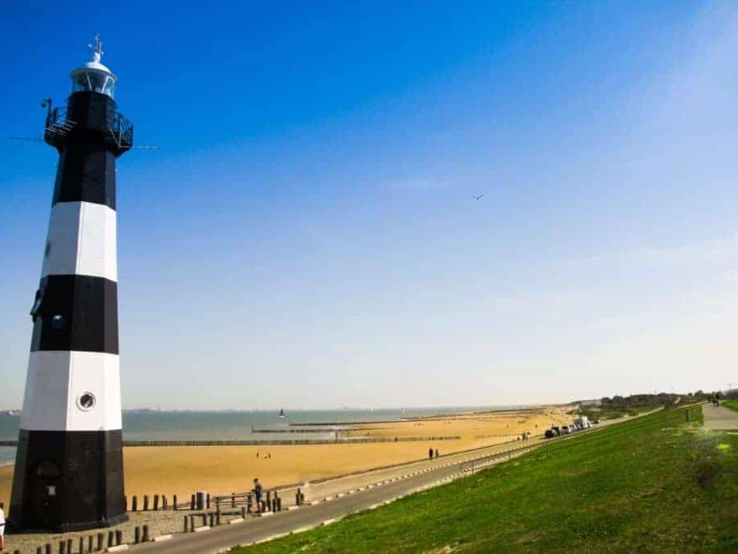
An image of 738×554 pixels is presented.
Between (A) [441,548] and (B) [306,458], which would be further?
(B) [306,458]

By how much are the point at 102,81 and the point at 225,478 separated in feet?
125

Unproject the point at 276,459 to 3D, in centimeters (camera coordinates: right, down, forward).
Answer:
(-1188, 2345, 7308)

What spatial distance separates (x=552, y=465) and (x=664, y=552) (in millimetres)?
14441

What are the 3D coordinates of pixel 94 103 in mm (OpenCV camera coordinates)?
(-13312, -8398, 27515)

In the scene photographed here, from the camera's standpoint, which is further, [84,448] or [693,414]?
[693,414]

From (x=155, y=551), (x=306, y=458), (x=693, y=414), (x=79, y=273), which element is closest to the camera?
(x=155, y=551)

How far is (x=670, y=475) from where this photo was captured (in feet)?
52.1

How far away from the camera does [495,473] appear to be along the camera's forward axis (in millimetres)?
29945

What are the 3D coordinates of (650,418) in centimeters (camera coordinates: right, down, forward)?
(2093, 1056, 4242)

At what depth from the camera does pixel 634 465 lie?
1839cm

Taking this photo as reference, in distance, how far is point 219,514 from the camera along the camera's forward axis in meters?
28.5

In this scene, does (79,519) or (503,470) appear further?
(503,470)

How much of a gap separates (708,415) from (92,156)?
3505 centimetres

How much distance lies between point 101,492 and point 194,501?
7600 millimetres

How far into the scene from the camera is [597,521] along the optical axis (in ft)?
46.1

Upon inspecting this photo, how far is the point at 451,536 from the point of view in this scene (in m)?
16.4

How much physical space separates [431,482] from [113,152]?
26810 mm

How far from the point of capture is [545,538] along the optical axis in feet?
45.4

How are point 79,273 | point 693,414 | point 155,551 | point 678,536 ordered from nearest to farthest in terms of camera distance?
point 678,536, point 155,551, point 79,273, point 693,414

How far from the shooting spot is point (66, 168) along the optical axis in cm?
2698

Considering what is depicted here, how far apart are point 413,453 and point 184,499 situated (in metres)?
40.6

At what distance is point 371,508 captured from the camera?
1110 inches
